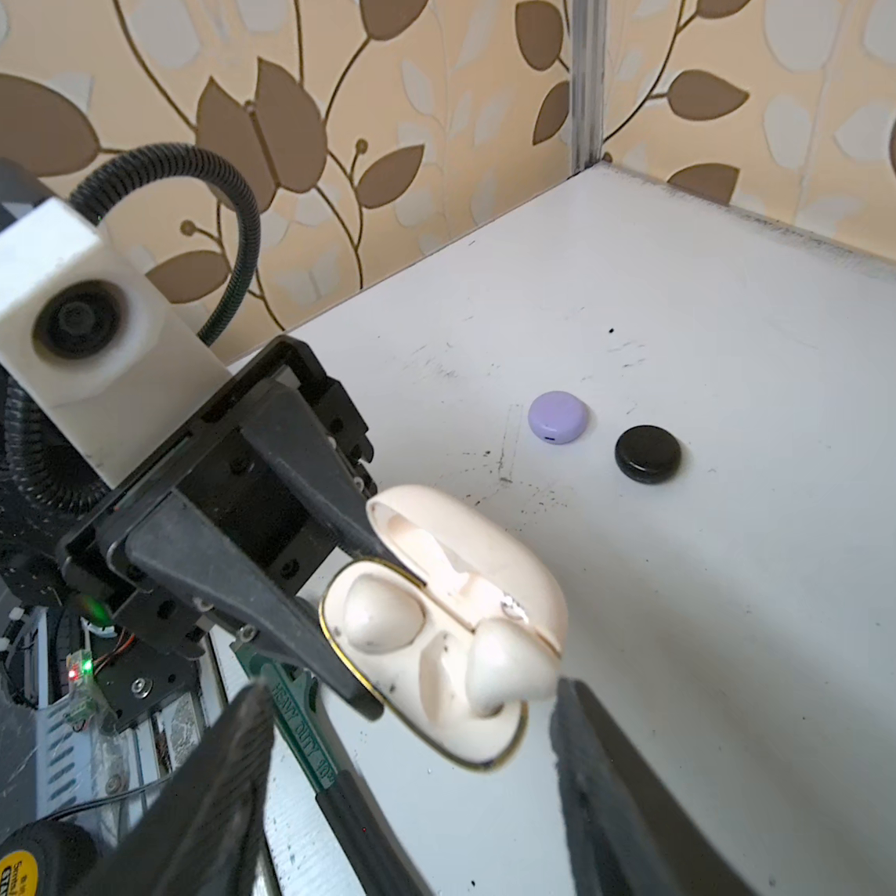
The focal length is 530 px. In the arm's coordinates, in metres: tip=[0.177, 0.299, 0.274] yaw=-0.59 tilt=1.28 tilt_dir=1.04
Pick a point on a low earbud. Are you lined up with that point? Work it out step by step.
Low earbud: at (377, 611)
Where the gripper would land if lowered vertically: (433, 764)
Error right in the picture: about -0.008 m
Error up in the picture: about 0.023 m
Picture right, in the arm's axes = (cos(yaw), sin(yaw)) = (cos(-0.59), sin(-0.59)) = (0.831, -0.556)
Picture up, in the arm's axes = (-sin(yaw), cos(yaw)) = (0.556, 0.831)
Move = error right * picture right + error up * picture up = -0.008 * (0.831, -0.556) + 0.023 * (0.556, 0.831) = (0.006, 0.024) m
Target = tip + move = (0.177, 0.299) + (0.006, 0.024) = (0.183, 0.323) m
Distance to move = sqrt(0.006^2 + 0.024^2) = 0.025 m
Lined up (within 0.02 m)? 0.025 >= 0.02, so no
